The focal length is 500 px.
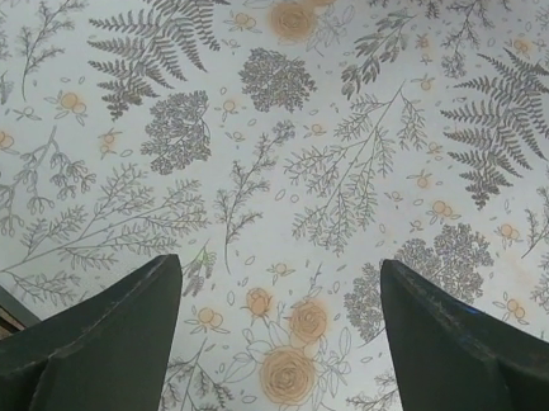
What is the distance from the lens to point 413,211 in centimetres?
39.6

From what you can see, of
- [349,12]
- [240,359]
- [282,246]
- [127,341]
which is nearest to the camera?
[127,341]

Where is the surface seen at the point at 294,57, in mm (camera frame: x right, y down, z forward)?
(17, -124, 417)

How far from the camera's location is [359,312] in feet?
1.214

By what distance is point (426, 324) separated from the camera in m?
0.102

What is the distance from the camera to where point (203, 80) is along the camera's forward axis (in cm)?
40.1

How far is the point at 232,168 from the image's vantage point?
386 mm

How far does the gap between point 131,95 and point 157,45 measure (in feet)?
0.162

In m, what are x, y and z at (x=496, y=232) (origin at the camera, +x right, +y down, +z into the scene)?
(0.181, 0.022, 0.401)

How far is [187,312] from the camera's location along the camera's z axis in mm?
354

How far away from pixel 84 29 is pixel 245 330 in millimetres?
268

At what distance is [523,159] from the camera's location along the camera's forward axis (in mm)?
422

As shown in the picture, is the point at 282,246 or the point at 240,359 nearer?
the point at 240,359

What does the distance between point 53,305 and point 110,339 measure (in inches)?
11.10

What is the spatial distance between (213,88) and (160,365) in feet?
0.992

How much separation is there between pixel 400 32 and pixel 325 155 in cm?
13.8

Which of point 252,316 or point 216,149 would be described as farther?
point 216,149

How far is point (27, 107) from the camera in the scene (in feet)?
1.236

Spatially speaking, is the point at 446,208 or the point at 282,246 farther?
the point at 446,208

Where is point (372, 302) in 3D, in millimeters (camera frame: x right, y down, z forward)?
(74, 73, 373)

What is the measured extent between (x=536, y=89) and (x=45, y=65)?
418 millimetres

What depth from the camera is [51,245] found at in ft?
1.161

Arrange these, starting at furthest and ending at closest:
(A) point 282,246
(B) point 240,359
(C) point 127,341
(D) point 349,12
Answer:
(D) point 349,12 → (A) point 282,246 → (B) point 240,359 → (C) point 127,341
